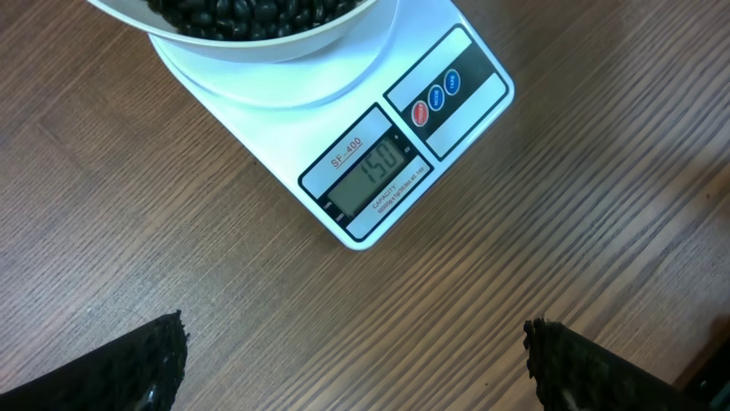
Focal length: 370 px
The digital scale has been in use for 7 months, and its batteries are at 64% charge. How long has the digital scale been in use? 7 months
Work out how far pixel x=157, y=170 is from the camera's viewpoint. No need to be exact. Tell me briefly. The camera's distance to pixel x=157, y=170 comes out to 228mm.
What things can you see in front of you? A white digital scale, a white bowl of small dark pieces, a wooden surface and two dark gripper fingers.
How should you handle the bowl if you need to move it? Keep it level to avoid spilling.
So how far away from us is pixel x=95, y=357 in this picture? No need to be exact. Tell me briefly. The camera's distance to pixel x=95, y=357 comes out to 67mm.
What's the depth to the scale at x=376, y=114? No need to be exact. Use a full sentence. From the viewpoint of this photo, the scale at x=376, y=114 is 223mm away.
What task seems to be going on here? Weighing the contents of a bowl.
